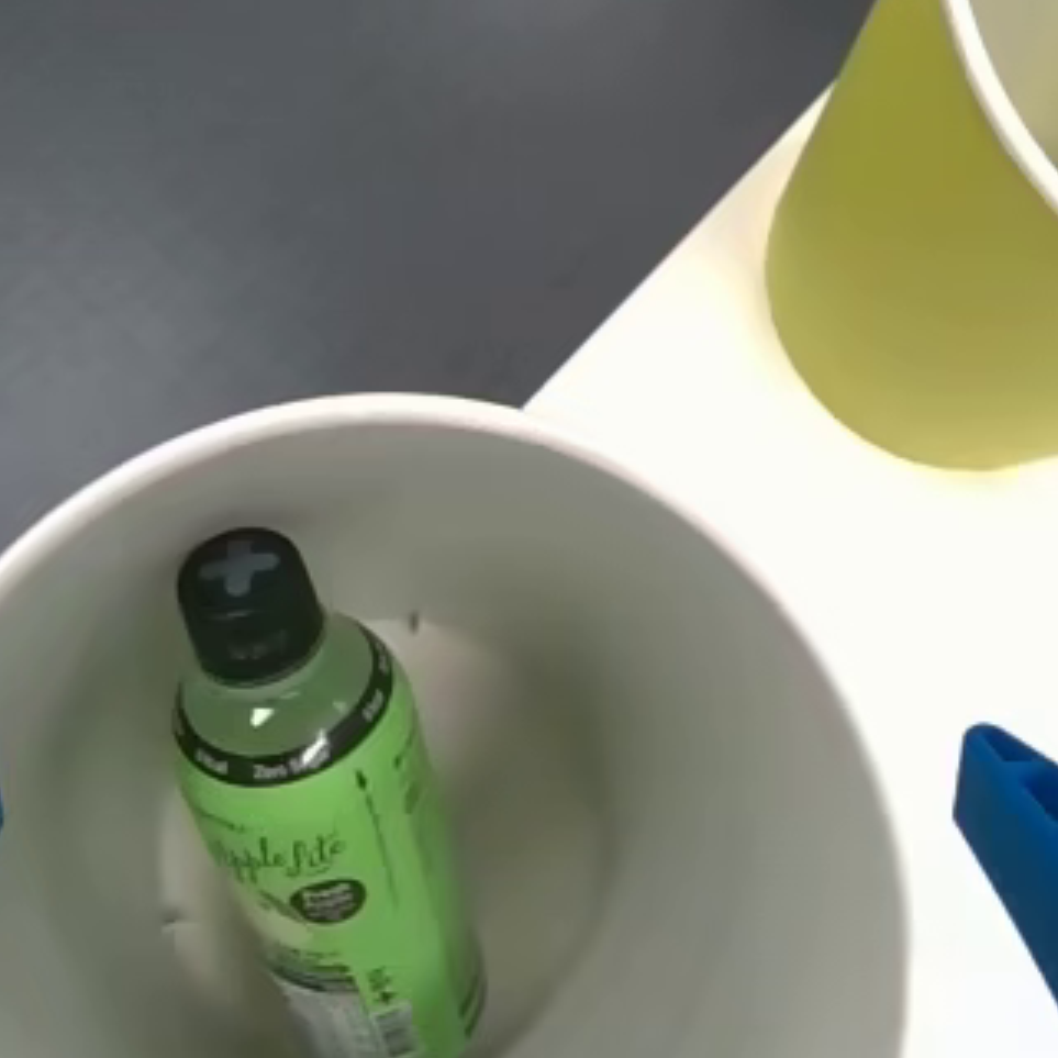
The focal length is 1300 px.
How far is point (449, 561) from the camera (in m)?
0.398
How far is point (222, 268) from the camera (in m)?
1.312
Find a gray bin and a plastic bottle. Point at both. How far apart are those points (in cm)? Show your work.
Gray bin: at (690, 1056), depth ~ 33.3 cm
Plastic bottle: at (321, 855), depth ~ 31.5 cm
Gap across the image ~ 11.0 cm
Depth gap = 33.3 - 31.5 = 1.8 cm
Total distance = sqrt(gap across the image**2 + depth gap**2) = sqrt(11.0**2 + 1.8**2) = 11.1 cm
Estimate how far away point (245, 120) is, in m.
1.359
